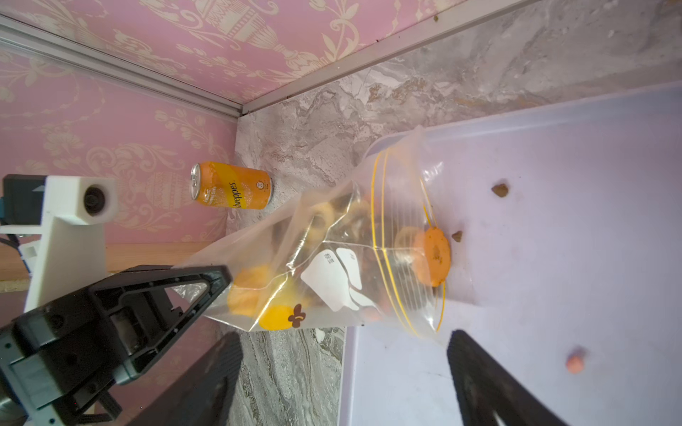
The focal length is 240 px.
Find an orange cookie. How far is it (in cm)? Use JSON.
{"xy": [435, 256], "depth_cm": 17.6}
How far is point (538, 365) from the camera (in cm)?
15.1
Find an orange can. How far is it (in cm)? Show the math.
Position in the image: (233, 186)
Edge pixels: (228, 207), (233, 166)
Span in pixels = √((233 - 228)² + (207 - 166)²) = 41 px
True span ≈ 6.1 cm
Distance from the camera = focal length × true span / span in pixels = 240 × 6.1 / 41 = 35.7 cm
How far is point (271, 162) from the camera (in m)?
0.43
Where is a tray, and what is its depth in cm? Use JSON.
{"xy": [554, 147], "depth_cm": 15.3}
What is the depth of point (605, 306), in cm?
13.2
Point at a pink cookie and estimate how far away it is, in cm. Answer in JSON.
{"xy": [575, 363], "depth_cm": 13.9}
